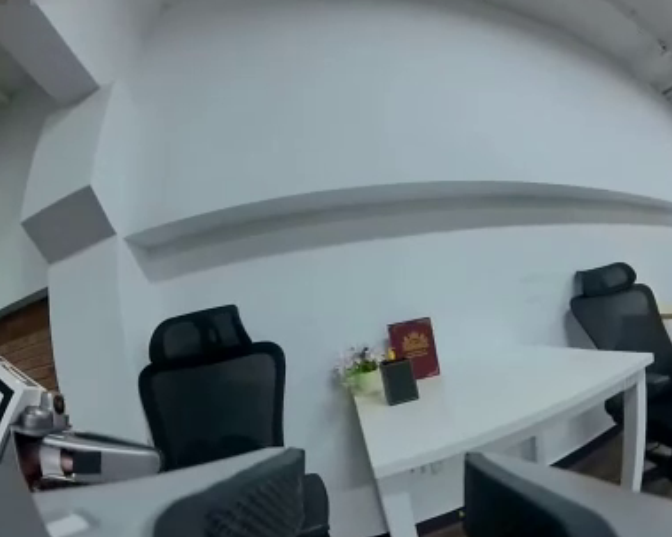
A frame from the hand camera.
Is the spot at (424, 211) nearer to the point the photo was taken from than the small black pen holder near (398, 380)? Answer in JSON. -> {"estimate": false}
